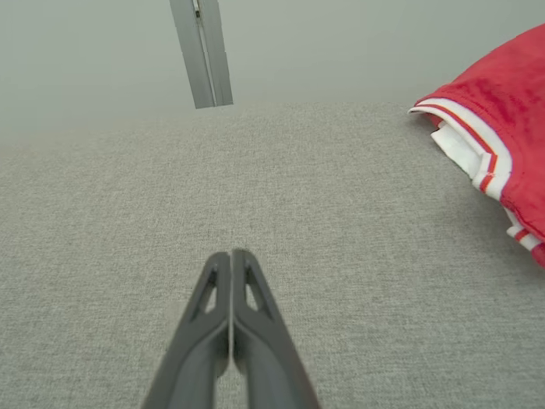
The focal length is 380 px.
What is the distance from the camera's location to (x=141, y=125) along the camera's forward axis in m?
0.41

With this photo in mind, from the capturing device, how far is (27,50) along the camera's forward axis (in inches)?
26.42

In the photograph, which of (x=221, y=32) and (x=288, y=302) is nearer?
(x=288, y=302)

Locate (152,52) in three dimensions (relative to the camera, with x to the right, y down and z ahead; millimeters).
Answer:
(-215, -272, 684)

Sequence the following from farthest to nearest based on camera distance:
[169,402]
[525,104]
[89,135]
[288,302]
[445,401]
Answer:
[89,135], [525,104], [288,302], [445,401], [169,402]

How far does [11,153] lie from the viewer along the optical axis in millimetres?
388

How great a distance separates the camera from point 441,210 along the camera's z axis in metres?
0.24

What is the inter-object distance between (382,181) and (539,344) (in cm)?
12.9

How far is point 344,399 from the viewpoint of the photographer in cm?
16.1

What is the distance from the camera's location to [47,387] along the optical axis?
169 millimetres

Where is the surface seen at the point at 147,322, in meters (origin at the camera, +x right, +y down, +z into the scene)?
(-0.066, 0.063, 0.193)

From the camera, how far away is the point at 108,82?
711 mm

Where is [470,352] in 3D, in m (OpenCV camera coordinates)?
(0.085, 0.064, 0.175)

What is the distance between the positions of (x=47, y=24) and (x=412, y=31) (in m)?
0.62

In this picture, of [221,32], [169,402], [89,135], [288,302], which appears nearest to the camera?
[169,402]

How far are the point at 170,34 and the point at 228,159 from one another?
0.46 metres

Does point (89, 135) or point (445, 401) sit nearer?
point (445, 401)

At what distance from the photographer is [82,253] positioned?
0.24 meters

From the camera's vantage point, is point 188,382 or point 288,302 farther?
point 288,302

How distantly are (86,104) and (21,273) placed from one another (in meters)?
0.60

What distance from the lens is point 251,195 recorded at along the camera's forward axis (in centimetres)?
27.0

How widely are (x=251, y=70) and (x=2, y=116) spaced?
20.85 inches

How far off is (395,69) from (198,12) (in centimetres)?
35.0
